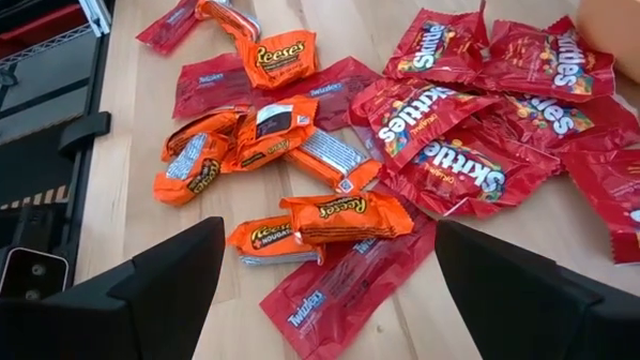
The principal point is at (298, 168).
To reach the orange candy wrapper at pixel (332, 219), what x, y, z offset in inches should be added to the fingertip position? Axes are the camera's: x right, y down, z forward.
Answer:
[0.3, 0.4, 3.5]
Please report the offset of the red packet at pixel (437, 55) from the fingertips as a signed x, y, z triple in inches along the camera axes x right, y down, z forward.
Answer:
[3.5, -3.9, 5.4]
